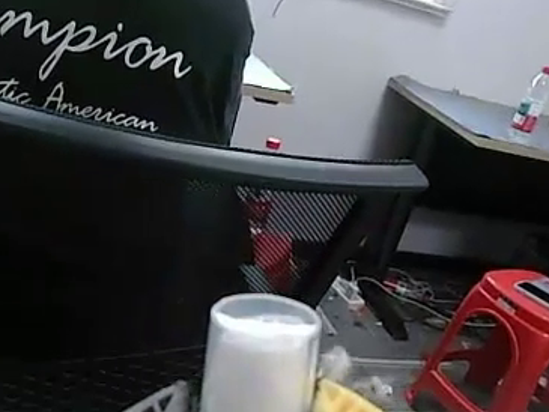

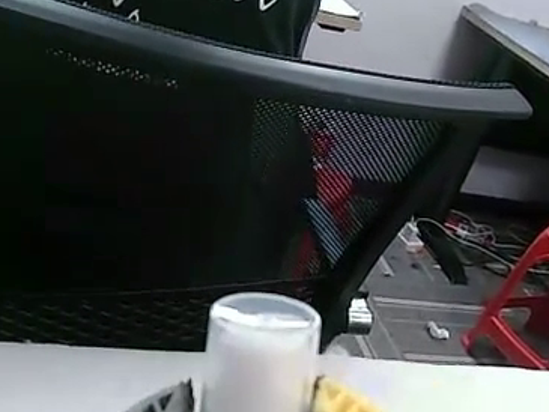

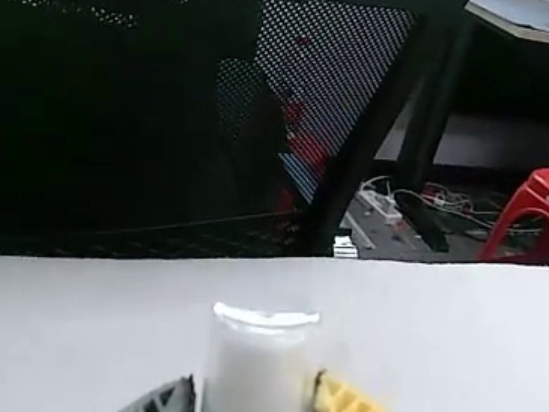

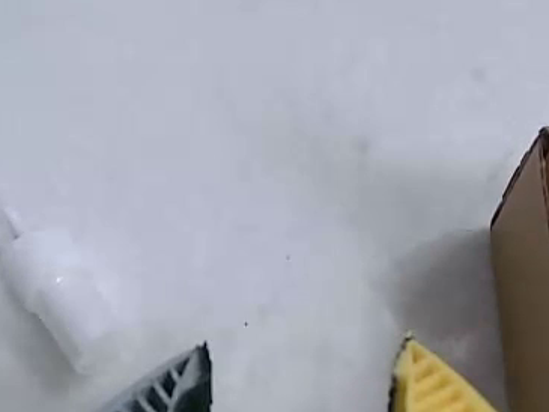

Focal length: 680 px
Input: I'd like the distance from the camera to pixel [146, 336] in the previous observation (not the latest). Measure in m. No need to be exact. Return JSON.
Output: {"estimate_m": 0.3}
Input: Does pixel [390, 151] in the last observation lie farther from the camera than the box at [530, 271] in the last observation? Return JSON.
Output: {"estimate": true}
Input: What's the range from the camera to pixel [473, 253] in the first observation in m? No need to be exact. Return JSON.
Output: {"estimate_m": 2.6}
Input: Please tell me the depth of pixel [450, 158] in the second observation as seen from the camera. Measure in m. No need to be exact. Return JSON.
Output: {"estimate_m": 0.5}
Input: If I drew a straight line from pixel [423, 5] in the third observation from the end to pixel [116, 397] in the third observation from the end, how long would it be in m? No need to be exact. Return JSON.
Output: {"estimate_m": 2.1}
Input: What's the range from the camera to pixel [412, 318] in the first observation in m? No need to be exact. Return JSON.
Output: {"estimate_m": 2.2}
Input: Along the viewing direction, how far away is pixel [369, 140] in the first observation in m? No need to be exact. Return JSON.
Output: {"estimate_m": 2.4}
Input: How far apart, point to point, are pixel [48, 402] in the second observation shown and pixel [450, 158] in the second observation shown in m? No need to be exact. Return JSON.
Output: {"estimate_m": 0.3}
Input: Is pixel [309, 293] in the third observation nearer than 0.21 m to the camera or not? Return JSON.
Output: {"estimate": false}
